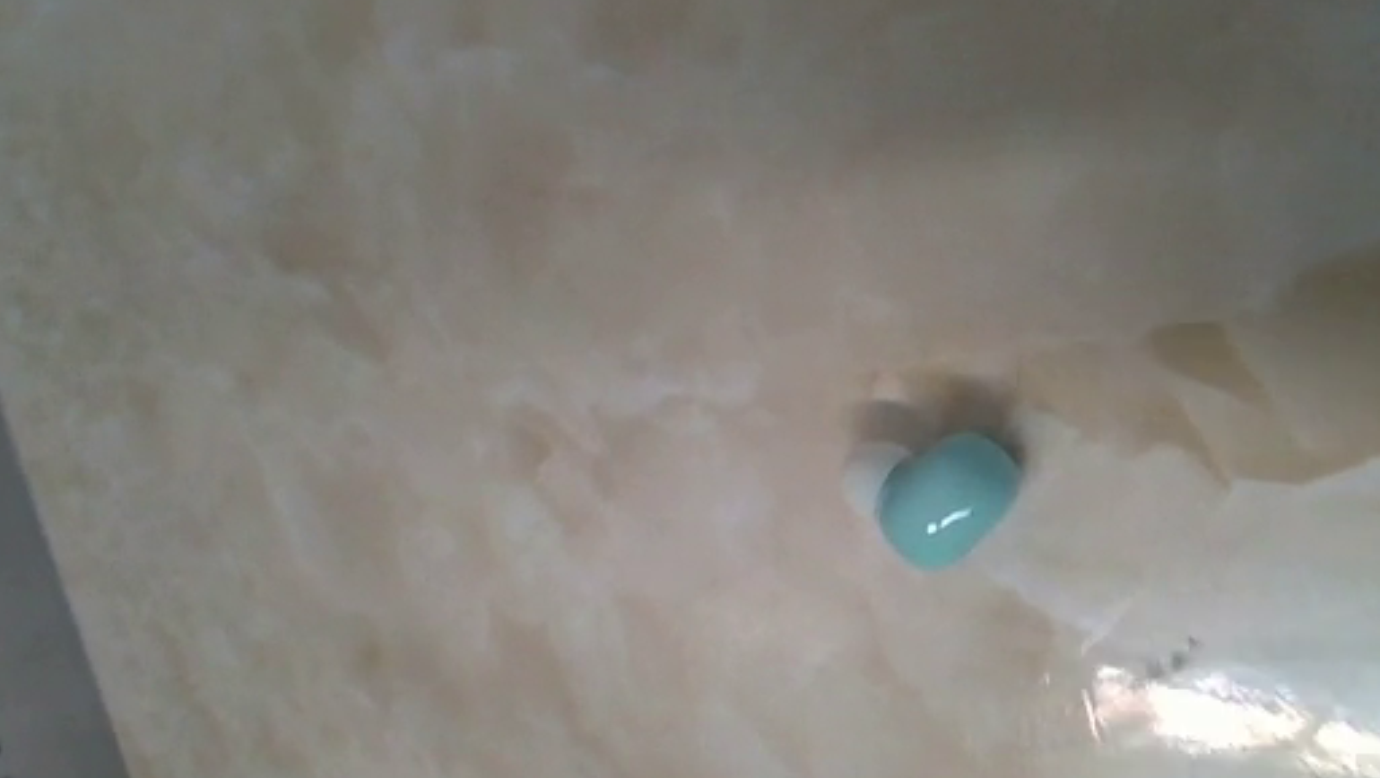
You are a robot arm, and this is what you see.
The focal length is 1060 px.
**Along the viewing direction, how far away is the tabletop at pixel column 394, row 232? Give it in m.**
about 0.228 m

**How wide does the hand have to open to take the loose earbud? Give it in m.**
about 0.020 m

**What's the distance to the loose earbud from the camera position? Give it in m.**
about 0.146 m

